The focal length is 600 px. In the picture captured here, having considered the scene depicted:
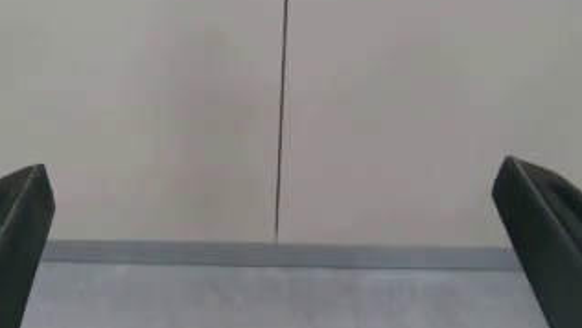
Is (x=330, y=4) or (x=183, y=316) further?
(x=183, y=316)

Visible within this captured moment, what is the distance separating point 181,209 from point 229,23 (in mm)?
291

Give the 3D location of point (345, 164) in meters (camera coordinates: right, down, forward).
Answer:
(0.068, 0.002, 0.790)

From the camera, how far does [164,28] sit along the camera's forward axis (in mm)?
652

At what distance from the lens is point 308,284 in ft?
3.190

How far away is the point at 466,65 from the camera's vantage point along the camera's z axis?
0.698 meters

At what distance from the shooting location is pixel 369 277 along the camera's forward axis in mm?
988

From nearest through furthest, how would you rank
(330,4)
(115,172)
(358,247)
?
1. (330,4)
2. (115,172)
3. (358,247)

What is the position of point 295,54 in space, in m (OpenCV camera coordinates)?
(0.003, -0.120, 0.680)

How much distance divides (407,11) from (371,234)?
0.346 meters

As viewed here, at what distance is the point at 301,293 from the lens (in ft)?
3.136

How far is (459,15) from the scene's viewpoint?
2.163ft

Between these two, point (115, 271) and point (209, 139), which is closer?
point (209, 139)

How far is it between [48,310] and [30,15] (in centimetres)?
48.4

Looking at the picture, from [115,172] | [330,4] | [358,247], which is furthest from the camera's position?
[358,247]

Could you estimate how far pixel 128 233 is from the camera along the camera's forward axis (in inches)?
33.59

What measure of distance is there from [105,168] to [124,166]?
0.025m

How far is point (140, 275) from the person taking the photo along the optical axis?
3.174 feet

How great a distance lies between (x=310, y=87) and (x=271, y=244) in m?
0.285

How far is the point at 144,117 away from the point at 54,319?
39.0 centimetres

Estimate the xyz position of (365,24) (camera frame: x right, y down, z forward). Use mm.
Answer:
(77, -146, 661)

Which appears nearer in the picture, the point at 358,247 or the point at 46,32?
the point at 46,32

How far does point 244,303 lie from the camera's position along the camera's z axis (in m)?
0.938
